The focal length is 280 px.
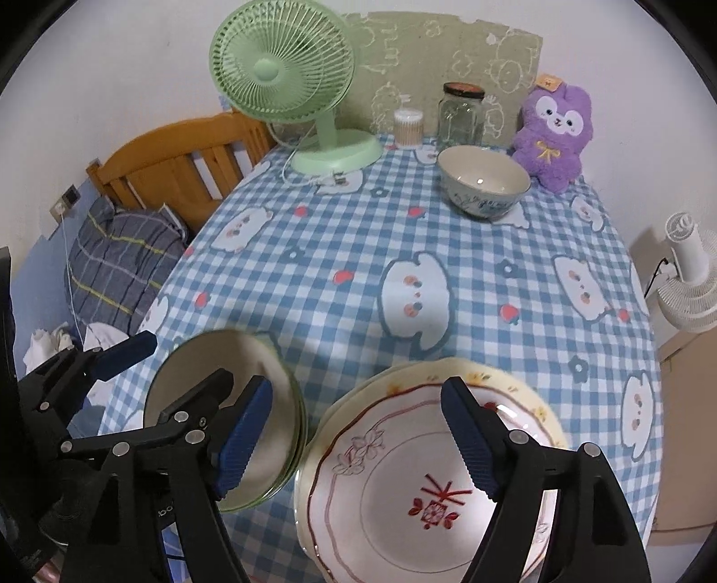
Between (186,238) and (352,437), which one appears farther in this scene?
(186,238)

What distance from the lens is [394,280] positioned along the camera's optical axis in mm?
301

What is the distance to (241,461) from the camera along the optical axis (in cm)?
7.1

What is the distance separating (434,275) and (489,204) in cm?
11.3

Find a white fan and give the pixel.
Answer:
[687,278]

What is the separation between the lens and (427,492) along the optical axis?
0.157 metres

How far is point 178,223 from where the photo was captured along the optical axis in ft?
2.681

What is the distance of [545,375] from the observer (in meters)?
0.218

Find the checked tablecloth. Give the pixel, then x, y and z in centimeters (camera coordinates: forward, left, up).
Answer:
(358,250), at (33.1, 0.0, 4.9)

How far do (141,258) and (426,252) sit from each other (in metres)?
0.851

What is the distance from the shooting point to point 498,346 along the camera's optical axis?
24.4cm

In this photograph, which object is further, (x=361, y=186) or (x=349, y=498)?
(x=361, y=186)

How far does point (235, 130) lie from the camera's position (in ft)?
1.754

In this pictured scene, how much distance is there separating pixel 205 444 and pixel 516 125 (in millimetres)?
633

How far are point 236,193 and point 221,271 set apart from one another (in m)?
0.193

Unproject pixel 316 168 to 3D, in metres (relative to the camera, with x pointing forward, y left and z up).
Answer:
(0.442, 0.071, 0.213)

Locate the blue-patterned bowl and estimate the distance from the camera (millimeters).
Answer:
[484,180], 350 millimeters

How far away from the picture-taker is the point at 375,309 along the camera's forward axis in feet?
0.922

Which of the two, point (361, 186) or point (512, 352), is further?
point (361, 186)

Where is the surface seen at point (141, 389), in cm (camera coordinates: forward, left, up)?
(24.5, 26.5, -11.4)
